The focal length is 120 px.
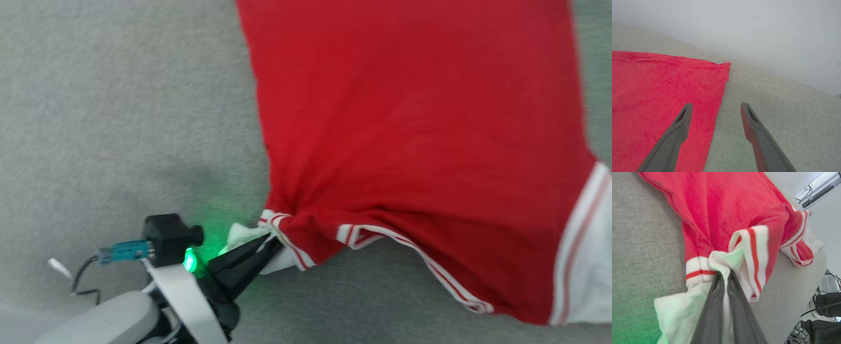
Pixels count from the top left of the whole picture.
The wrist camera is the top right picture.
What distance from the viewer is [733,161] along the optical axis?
19.0cm

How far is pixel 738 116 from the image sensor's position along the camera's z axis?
0.715ft

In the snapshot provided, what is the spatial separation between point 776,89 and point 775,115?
0.052 metres

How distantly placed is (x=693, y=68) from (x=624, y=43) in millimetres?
198

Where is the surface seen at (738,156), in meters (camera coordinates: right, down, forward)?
(0.019, 0.114, 0.193)

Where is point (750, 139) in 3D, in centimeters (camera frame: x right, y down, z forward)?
(1.7, 3.8, 8.8)

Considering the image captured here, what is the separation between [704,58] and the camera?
283 mm

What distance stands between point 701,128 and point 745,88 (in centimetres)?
11.5

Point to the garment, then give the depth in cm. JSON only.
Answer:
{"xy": [639, 96], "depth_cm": 22.1}

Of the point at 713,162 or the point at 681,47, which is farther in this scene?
the point at 681,47

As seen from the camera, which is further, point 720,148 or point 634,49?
point 634,49

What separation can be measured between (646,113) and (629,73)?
10.9 centimetres

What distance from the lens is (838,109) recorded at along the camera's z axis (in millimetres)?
251

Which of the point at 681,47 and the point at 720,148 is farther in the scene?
the point at 681,47

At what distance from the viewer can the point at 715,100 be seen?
233mm

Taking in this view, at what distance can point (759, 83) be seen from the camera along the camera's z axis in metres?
0.248

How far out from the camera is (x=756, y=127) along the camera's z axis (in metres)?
0.086

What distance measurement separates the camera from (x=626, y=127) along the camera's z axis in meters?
0.190
